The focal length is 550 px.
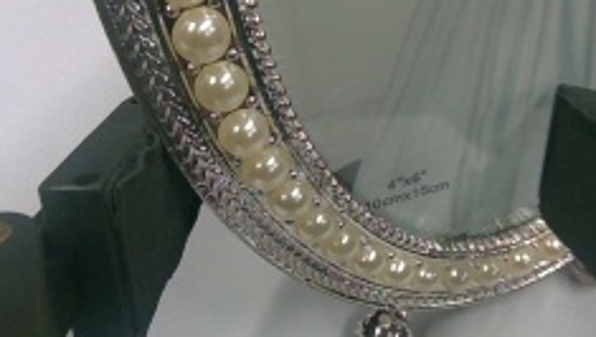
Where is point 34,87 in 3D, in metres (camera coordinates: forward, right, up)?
(0.167, -0.078, 0.024)

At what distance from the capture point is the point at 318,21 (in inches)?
3.29

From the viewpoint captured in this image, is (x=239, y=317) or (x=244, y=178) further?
(x=239, y=317)

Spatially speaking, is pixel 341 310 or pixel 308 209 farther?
pixel 341 310

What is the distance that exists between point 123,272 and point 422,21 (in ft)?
0.196

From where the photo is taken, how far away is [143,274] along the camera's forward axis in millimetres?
79

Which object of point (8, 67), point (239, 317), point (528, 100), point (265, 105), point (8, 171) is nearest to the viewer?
point (265, 105)

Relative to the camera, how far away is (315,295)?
133mm

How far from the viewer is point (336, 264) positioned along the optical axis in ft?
0.306

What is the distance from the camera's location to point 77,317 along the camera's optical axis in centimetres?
7.6

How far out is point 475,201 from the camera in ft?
0.345

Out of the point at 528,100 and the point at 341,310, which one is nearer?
the point at 528,100

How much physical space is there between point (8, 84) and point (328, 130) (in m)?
0.120

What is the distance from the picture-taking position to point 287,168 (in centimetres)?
8.2

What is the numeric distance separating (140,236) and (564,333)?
103mm

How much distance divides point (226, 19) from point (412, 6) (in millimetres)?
33

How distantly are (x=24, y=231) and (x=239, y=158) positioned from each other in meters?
0.029

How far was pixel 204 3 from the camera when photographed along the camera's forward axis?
0.070 metres

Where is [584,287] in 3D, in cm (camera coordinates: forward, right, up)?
(13.4, 7.2, -3.0)

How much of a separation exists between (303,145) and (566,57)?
0.059 metres

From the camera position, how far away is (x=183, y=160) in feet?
0.256

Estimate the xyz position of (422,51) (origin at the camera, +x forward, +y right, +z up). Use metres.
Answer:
(0.092, 0.021, 0.020)

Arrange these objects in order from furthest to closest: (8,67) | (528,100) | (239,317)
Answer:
(8,67) → (239,317) → (528,100)
